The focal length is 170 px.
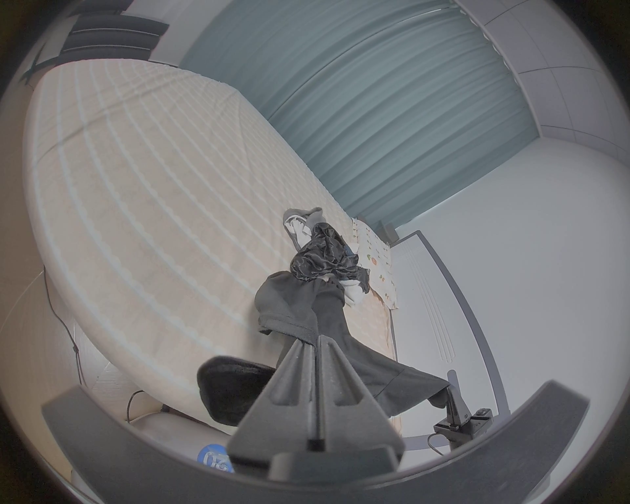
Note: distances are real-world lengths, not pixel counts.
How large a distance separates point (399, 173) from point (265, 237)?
153.3cm

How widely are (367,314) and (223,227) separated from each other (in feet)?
2.396

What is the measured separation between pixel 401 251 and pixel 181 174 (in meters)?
1.497

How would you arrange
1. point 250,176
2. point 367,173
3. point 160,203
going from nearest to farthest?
1. point 160,203
2. point 250,176
3. point 367,173

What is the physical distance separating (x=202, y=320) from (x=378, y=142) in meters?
1.743

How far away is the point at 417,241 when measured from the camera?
4.284 ft

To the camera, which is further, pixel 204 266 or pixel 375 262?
pixel 375 262

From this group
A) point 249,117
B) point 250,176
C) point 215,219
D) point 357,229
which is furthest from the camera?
point 357,229

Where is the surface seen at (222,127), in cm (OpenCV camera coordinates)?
(-40.2, -55.0, 59.7)

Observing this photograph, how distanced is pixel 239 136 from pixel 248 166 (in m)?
0.225

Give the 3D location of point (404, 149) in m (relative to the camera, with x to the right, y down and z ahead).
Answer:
(0.838, -0.944, 1.311)

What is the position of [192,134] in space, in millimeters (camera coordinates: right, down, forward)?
(-413, -398, 432)

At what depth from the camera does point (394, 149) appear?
1.337 metres

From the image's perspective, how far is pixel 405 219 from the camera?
1705mm

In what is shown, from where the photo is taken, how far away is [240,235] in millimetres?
427

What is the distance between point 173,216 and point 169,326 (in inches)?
8.75

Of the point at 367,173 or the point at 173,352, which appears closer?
the point at 173,352

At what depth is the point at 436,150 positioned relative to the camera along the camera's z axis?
1.238 m

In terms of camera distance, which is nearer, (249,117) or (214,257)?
(214,257)

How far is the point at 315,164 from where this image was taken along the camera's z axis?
156.8cm

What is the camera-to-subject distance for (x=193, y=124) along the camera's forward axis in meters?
0.455

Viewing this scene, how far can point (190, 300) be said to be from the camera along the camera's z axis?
259mm

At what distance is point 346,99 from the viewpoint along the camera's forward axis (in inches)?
46.53
